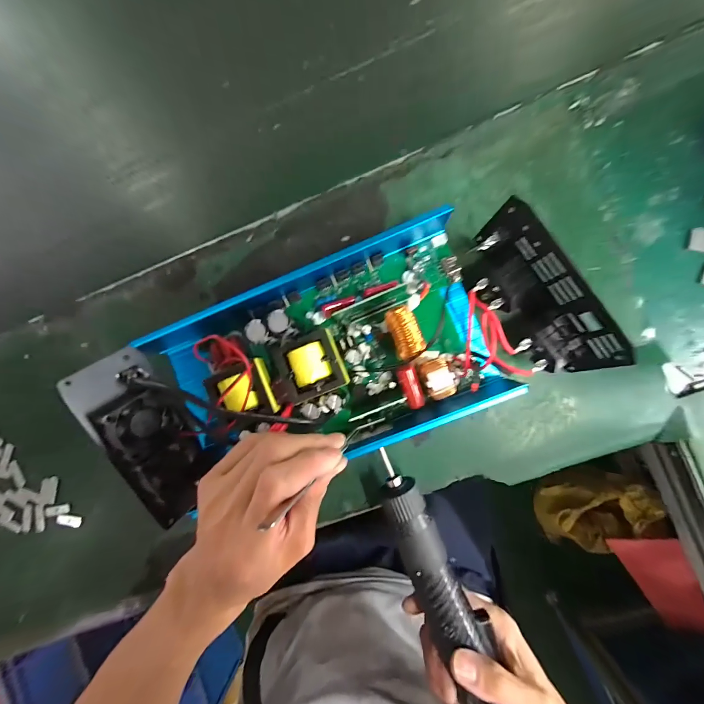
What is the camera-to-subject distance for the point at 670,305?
9.98 inches

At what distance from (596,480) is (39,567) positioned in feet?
3.861

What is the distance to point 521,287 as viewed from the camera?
24.3 cm

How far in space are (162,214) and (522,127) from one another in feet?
4.009

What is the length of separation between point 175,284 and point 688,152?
0.454m

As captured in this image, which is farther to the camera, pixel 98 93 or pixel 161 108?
pixel 161 108

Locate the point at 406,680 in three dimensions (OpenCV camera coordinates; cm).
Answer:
(5.4, 32.6, 30.3)

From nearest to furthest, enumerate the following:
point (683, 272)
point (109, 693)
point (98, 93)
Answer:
point (109, 693) → point (683, 272) → point (98, 93)

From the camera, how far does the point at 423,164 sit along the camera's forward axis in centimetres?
27.2

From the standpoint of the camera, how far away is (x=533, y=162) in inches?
10.29

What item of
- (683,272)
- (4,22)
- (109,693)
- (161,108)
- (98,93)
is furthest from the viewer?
(161,108)

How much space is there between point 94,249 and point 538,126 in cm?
125.1

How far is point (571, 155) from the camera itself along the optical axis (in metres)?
0.260

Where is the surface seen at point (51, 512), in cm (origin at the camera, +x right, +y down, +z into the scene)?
(-28.8, 15.5, 29.3)

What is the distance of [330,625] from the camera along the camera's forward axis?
0.341 meters

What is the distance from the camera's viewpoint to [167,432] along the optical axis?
9.20 inches

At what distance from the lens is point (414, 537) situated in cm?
23.3

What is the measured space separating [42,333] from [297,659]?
434 mm

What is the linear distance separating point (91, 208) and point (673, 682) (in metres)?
2.006

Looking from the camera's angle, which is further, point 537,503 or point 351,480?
point 537,503

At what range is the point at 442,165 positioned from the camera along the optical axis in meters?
0.271

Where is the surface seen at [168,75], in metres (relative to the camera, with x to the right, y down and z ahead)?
(-0.494, -0.744, 0.822)

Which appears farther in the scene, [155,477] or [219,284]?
[219,284]
